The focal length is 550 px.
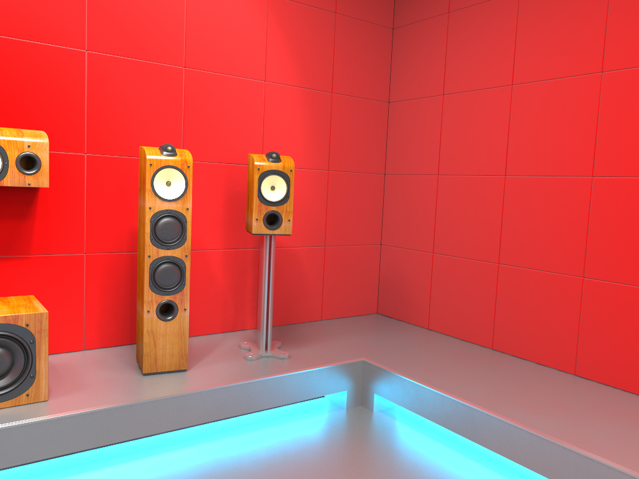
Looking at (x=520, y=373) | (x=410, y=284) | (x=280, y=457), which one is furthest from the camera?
(x=410, y=284)

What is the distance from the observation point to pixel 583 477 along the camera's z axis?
1.94 m

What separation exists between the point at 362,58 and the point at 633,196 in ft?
6.28

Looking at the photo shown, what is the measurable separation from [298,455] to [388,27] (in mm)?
2838

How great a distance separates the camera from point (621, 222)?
8.53ft

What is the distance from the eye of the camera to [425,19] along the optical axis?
11.7 feet

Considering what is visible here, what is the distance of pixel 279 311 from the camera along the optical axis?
3.51m

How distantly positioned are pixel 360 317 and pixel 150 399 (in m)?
1.88

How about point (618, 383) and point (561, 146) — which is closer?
point (618, 383)

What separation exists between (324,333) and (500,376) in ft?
3.59

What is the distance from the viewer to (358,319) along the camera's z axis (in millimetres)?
3808

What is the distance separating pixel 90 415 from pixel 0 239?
3.32 ft

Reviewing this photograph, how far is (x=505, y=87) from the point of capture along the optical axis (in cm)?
310

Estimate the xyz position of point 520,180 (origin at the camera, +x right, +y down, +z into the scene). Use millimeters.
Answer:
(1102, -323, 3032)

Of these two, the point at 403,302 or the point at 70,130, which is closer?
the point at 70,130

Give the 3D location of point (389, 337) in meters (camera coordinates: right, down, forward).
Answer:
(0.43, 0.60, 3.37)

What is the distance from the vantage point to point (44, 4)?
2.57 m

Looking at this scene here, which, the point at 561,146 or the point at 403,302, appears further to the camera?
the point at 403,302

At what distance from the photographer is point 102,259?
2.84m

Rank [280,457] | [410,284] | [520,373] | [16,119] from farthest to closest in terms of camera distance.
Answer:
[410,284]
[520,373]
[16,119]
[280,457]

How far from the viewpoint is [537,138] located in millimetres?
2945

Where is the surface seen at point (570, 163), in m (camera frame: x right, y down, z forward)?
(1.27, -0.39, 2.80)

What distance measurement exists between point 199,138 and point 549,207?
192cm
